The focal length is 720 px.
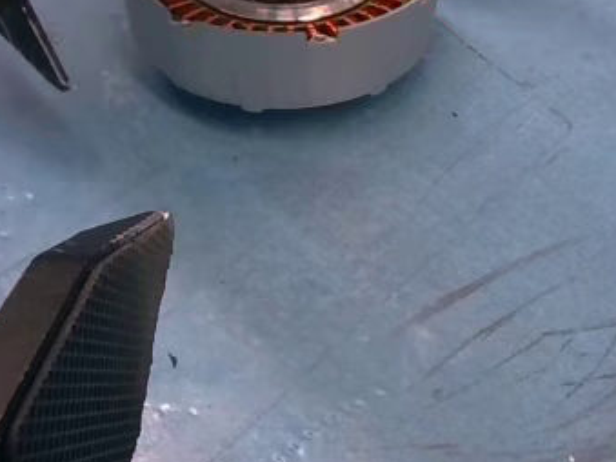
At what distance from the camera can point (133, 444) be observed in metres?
0.092

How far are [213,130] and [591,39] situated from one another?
135 millimetres

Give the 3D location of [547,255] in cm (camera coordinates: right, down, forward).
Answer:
(6.1, 0.6, 17.9)

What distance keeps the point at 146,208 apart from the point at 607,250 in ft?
0.393

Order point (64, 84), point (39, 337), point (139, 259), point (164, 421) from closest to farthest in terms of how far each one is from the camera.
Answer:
point (39, 337) → point (139, 259) → point (164, 421) → point (64, 84)

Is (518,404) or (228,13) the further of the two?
(228,13)

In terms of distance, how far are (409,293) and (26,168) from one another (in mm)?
109

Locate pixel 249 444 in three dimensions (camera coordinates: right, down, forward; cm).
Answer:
(-1.1, 4.3, 15.0)

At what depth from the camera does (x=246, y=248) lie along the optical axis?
17.9 centimetres

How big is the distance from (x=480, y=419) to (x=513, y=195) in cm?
6.5

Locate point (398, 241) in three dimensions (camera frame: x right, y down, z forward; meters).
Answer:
(0.024, 0.002, 0.182)

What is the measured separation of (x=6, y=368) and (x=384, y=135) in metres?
0.152

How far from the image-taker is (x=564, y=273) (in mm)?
176

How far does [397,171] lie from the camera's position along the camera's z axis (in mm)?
197

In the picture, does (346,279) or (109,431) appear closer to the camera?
(109,431)

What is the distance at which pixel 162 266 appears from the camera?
0.102 meters

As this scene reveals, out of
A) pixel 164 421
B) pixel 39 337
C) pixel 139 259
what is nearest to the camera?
pixel 39 337

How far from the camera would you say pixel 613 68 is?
0.739ft

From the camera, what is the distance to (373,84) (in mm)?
196

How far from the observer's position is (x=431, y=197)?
0.190 meters

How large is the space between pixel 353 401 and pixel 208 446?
3.2 cm

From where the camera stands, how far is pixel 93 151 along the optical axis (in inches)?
7.80

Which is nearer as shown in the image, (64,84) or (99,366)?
(99,366)
